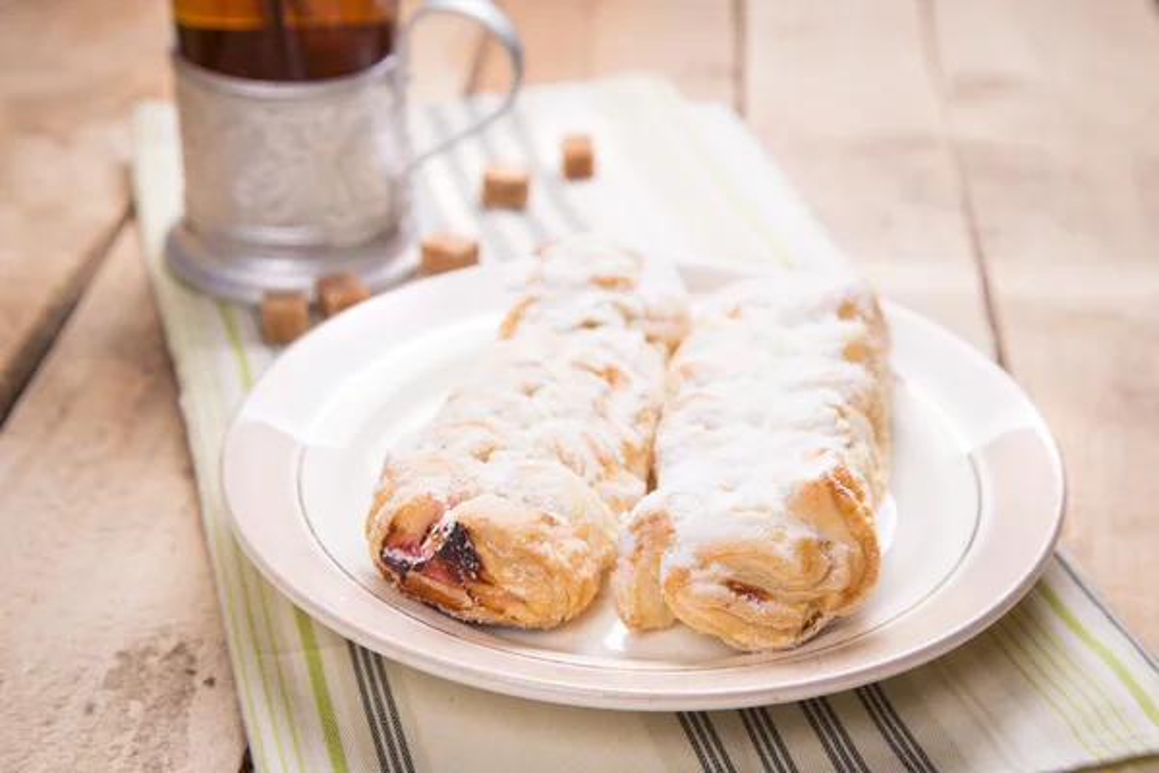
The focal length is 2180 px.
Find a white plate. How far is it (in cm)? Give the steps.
Position in the image: (593, 656)
Opposite edges: (223, 476), (1051, 545)
Size in pixels = sqrt((1051 - 223)^2 + (545 - 476)^2) = 831 px
Real size: about 24.2 cm
Distance = focal length * real size / size in pixels = 2180 * 24.2 / 831 = 63.5 cm
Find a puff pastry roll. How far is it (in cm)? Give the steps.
Position in the image: (534, 449)
Opposite edges: (445, 611), (638, 259)
Size in pixels = sqrt((638 - 445)^2 + (611 - 259)^2) = 401 px
Real size: about 11.2 cm
Distance = focal length * real size / size in pixels = 2180 * 11.2 / 401 = 60.9 cm
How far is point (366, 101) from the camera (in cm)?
78.1
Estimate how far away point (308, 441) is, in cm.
66.4
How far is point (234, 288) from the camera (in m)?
0.80
